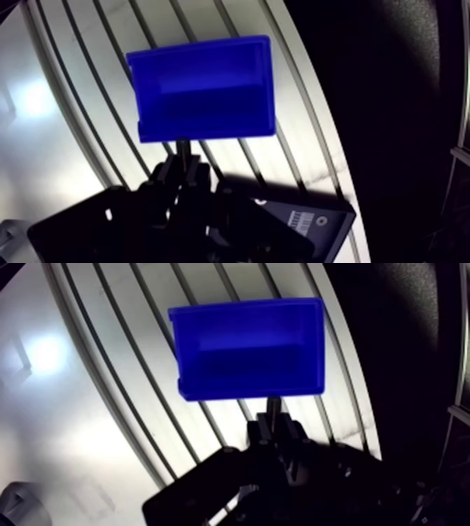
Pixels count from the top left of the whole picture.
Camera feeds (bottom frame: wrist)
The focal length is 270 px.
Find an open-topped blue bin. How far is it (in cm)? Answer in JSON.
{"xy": [248, 347], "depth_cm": 33.9}
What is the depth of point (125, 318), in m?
0.339
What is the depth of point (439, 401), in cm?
129.0
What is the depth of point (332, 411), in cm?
36.0
